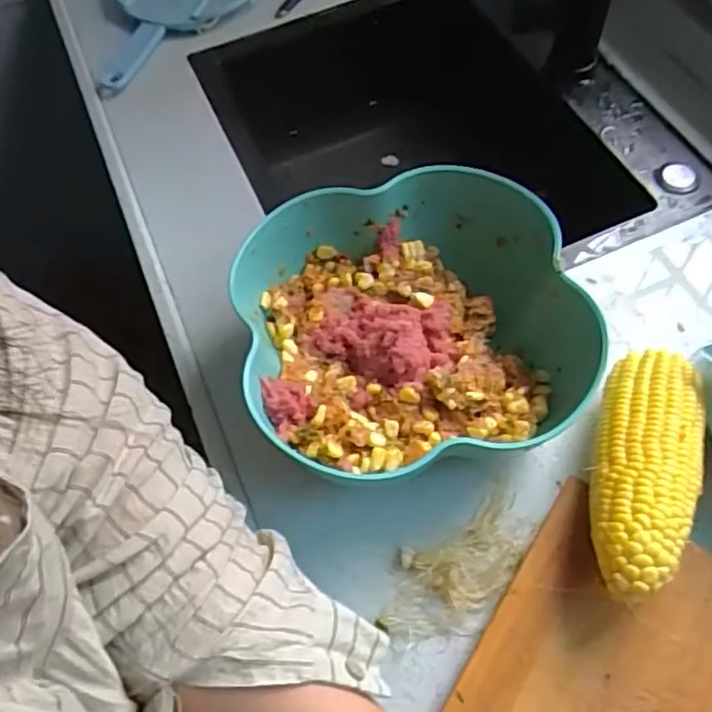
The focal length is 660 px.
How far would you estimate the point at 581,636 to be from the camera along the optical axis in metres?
0.40

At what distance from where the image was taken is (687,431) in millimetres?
417

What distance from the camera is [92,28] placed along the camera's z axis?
0.81 meters

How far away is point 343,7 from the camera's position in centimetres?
78.6

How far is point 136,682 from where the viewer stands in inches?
11.29

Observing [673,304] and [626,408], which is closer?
[626,408]

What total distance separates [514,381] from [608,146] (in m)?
0.31

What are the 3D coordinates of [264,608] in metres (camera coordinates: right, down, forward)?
(-0.043, 0.119, 0.310)

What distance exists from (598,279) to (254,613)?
411 mm

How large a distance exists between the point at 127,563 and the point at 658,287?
1.565 ft

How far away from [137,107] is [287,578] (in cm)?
58.4

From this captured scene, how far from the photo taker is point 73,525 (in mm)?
267

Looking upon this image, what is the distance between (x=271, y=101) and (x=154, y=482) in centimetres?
66.8

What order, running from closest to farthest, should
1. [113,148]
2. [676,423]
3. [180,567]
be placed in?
[180,567] → [676,423] → [113,148]

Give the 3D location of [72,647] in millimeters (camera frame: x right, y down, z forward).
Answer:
(-109, 111, 251)

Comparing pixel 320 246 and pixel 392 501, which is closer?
pixel 392 501

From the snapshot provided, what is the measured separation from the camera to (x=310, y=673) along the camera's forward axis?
0.999 ft

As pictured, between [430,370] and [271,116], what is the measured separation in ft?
1.75

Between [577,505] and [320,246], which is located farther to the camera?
[320,246]

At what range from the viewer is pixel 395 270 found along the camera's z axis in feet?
1.74

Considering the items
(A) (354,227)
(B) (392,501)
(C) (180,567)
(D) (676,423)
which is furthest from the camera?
(A) (354,227)

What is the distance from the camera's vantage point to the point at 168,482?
0.30 metres

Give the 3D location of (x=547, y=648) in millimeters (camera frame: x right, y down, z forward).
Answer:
(117, 180, 404)
